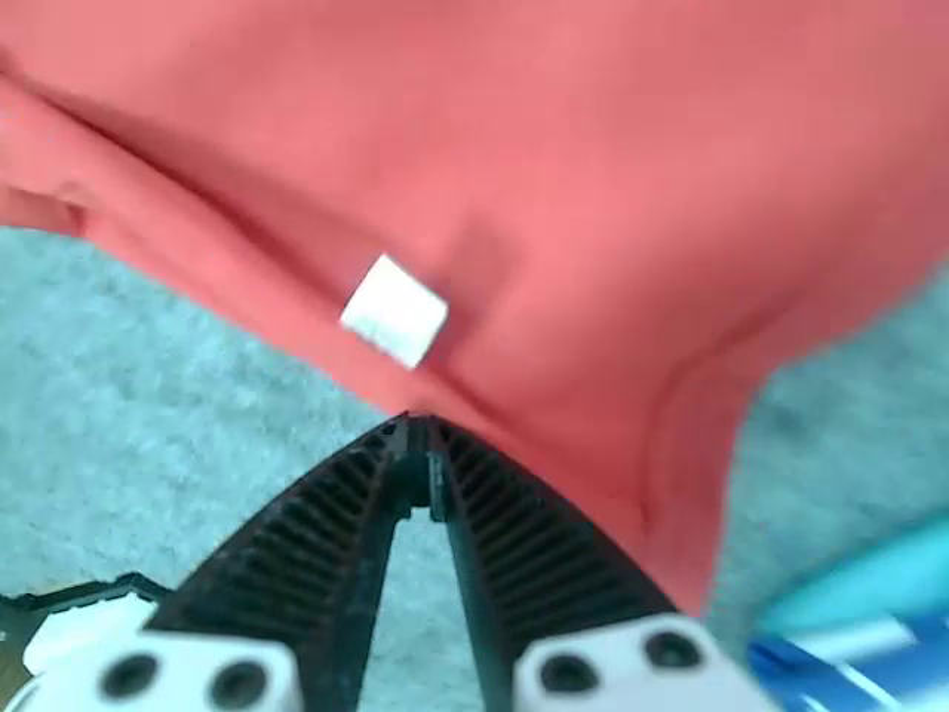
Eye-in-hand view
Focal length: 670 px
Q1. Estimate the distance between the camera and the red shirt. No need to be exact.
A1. Approximately 122mm.

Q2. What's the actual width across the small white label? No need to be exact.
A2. Approximately 19mm.

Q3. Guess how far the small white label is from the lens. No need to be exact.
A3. Approximately 138mm.

